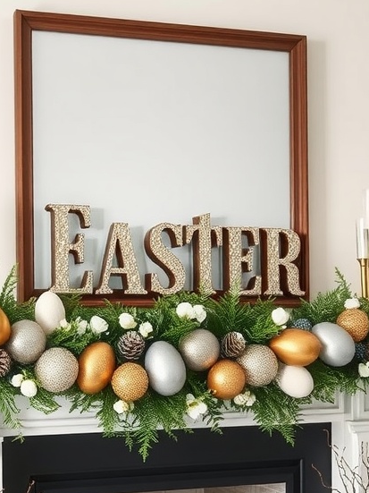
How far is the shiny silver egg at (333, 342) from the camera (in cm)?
300.4
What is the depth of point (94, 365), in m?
2.781
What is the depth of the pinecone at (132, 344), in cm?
280.1
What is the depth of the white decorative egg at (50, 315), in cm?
279.7
